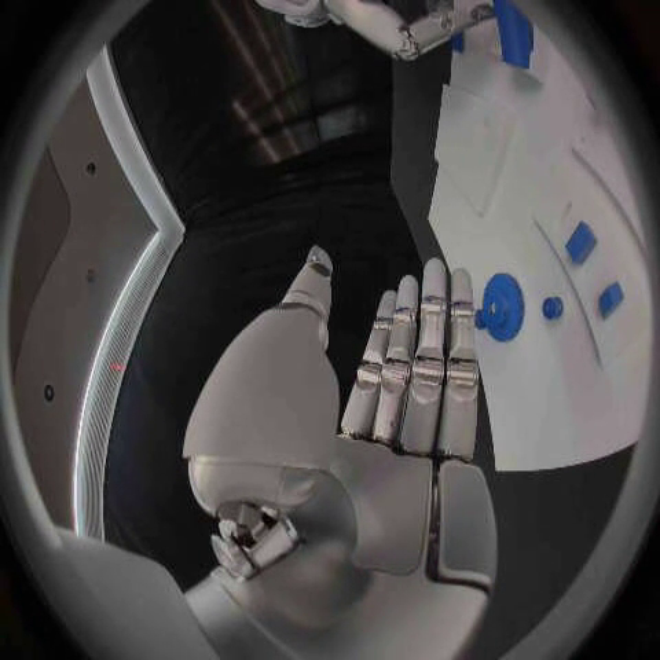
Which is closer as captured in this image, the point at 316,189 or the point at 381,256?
the point at 381,256

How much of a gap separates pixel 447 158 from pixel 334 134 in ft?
3.435

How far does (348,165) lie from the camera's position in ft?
3.569

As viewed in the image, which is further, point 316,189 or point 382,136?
point 316,189

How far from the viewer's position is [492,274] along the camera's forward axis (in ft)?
0.549

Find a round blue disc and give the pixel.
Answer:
(502, 304)

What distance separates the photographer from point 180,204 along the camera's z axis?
3.689 feet

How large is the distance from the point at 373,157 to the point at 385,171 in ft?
0.379

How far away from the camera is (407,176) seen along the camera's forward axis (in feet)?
1.382

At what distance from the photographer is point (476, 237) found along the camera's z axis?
0.191m

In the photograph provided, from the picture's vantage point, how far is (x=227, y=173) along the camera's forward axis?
1.043 m

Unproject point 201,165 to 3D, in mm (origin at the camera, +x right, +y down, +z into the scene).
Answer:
(-932, -946, 948)

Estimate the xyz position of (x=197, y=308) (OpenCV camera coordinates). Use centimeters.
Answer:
(-77.5, -10.1, 91.4)

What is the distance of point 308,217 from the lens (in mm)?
1047

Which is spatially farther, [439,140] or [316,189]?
[316,189]

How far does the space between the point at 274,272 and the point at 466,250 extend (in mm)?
855

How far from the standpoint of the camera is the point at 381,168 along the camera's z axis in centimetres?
107.3

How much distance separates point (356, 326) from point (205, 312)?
0.808 meters
